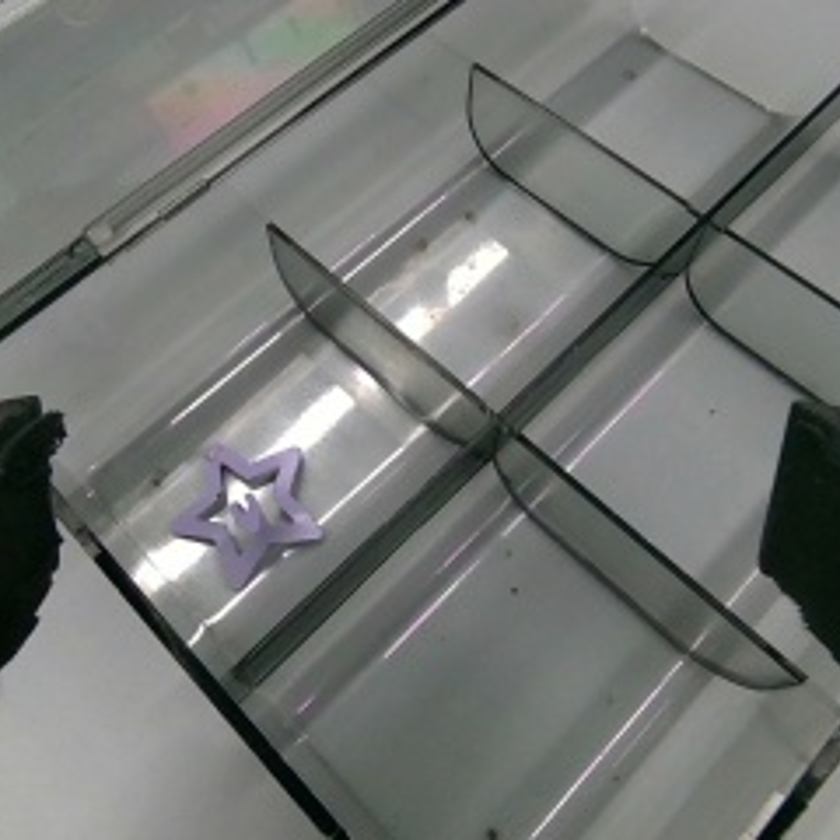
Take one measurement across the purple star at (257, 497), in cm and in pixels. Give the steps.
True size ~ 2.5 cm
Edges: (190, 538), (298, 472)
Apparent size = sqrt((298 - 190)**2 + (538 - 472)**2) = 127 px
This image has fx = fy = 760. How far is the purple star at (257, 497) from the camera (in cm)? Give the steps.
Distance from the camera = focal length * true size / apparent size = 760 * 2.5 / 127 = 15.0 cm
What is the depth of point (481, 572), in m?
0.143
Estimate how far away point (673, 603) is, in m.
0.124
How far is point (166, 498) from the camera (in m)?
0.152
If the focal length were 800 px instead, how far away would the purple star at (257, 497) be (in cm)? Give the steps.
Distance from the camera = focal length * true size / apparent size = 800 * 2.5 / 127 = 15.7 cm
